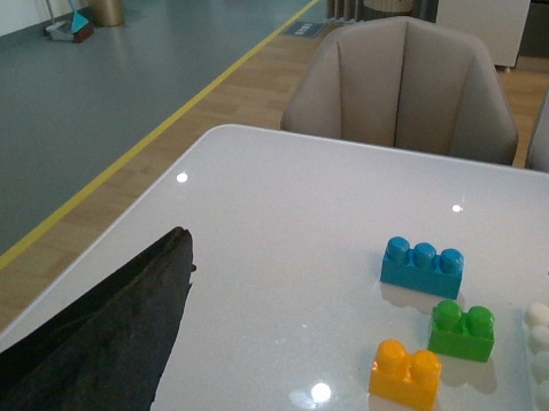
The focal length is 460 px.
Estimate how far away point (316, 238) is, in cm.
65.2
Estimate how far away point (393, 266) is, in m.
0.55
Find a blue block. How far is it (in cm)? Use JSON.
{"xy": [422, 266], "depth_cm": 54.2}
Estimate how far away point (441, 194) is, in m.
0.75
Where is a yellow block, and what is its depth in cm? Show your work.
Location: (406, 375)
Opposite edges: (373, 366), (438, 385)
Span in pixels = sqrt((438 - 373)^2 + (385 - 366)^2) = 68 px
Physical span: about 6.0 cm
Depth = focal length * physical span / span in pixels = 460 * 6.0 / 68 = 40.6 cm
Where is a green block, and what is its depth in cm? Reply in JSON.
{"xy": [463, 332], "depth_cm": 46.6}
